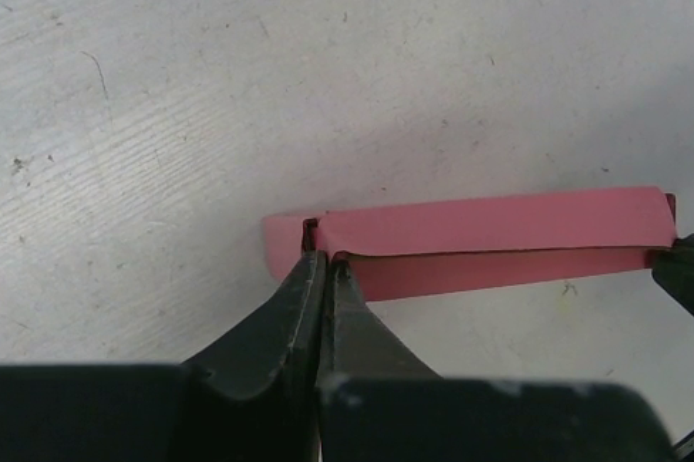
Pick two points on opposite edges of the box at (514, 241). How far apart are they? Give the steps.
Physical size: about 14.8 cm
Opposite edges: (268, 263), (676, 228)
Size in the image = sqrt((676 - 268)^2 + (263 - 228)^2) = 409 px
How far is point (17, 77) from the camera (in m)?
0.21
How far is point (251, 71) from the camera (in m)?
0.23
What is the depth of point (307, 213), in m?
0.24
